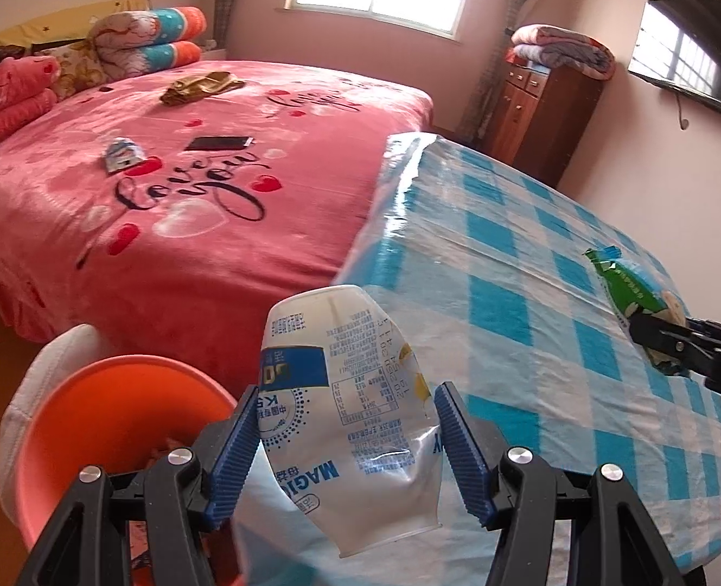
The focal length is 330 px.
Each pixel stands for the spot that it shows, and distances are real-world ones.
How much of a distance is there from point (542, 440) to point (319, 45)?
2957 millimetres

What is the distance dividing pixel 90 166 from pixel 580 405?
861 millimetres

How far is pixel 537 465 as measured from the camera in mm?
67

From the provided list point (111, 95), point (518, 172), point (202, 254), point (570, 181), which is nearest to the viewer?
point (202, 254)

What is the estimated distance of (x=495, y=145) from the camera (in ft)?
6.219

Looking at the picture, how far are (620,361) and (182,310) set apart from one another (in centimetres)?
45.5

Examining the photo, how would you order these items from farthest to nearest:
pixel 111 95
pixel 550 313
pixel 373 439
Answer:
pixel 111 95
pixel 550 313
pixel 373 439

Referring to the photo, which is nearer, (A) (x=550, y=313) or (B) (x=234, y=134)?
(A) (x=550, y=313)

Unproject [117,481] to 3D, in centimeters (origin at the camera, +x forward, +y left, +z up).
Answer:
(6.1, 6.5, -5.0)

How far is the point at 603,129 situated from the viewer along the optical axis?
1.125m

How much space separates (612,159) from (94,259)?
1697 mm

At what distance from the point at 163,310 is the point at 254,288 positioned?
0.383ft

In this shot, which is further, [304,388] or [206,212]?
[206,212]

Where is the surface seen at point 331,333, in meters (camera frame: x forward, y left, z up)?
(0.108, 0.010, -0.013)

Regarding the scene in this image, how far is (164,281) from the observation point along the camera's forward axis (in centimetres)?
32.7

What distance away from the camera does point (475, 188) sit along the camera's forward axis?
1.289ft

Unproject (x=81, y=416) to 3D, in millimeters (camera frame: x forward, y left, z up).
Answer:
(198, 243, -106)

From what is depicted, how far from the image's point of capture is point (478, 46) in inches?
76.24

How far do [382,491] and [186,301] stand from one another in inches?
12.31

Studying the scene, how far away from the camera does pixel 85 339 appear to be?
275 millimetres

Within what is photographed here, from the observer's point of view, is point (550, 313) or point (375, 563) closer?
point (375, 563)

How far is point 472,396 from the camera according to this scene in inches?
7.11

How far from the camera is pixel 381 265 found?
23.7cm
